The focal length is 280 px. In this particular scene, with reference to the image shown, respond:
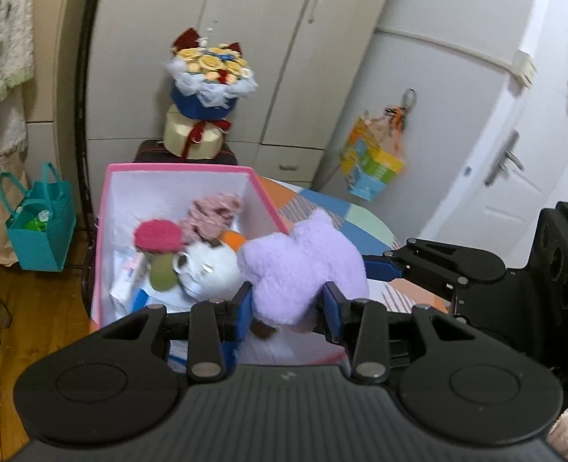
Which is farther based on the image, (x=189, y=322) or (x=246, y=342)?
(x=246, y=342)

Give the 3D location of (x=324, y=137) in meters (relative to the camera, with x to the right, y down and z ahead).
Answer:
(0.187, -0.431, 1.235)

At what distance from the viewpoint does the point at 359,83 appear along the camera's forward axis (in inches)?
42.80

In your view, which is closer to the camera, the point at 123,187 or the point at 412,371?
the point at 412,371

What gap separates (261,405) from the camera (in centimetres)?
5.0

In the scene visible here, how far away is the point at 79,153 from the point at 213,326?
803 millimetres

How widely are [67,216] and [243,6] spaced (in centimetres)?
94.7

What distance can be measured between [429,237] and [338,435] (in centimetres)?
94.9

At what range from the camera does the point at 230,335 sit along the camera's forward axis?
99 millimetres

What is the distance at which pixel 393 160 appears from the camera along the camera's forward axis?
83.9 centimetres

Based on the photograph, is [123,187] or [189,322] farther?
[123,187]

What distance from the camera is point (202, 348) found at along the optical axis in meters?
0.071

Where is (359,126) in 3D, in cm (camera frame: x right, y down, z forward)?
(28.3, -39.0, 97.1)

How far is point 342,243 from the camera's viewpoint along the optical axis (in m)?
0.172

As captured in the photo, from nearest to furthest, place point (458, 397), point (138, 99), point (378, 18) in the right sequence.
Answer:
point (458, 397) → point (138, 99) → point (378, 18)

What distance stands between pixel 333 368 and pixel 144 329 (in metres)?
0.058

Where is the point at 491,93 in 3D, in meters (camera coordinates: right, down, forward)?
(0.587, -0.384, 0.556)

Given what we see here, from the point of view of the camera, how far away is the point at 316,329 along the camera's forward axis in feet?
0.476

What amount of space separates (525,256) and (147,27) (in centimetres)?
201.4

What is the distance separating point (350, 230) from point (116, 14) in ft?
2.996

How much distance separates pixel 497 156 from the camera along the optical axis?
2.252ft

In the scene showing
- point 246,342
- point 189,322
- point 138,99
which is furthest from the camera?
point 138,99

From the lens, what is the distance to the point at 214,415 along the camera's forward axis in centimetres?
4.6
